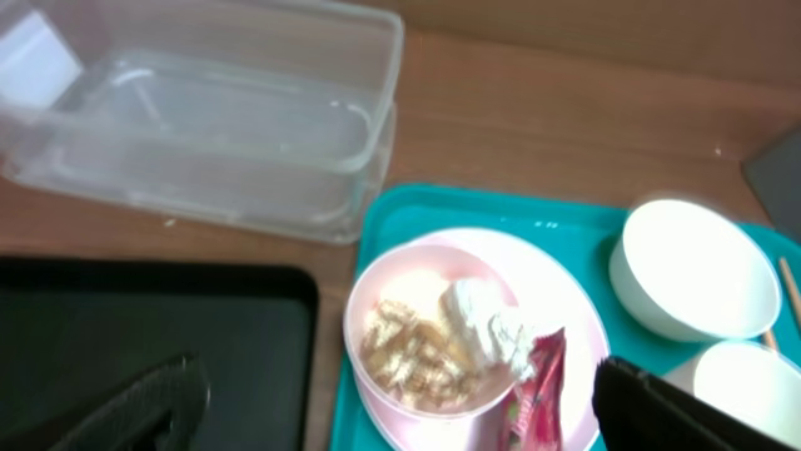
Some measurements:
Need the left-right offset of the white bowl at (691, 269) wrt the fingertips. (in centimetres)
25.4 right
Checking alignment with the teal serving tray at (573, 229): does the arm go left or right?
right
Along the gripper's forward direction, how far do the fingertips have left to the pinkish-white plate at (543, 286) (centimetres)? Number only.
20.6
How far in front of the end effector tip, along its axis, is the teal serving tray (centimetres)? Number only.
26.7
Find the left/right offset of the pinkish-white plate at (543, 286) relative to the tips of the gripper. (in centimetres)
11.6 right
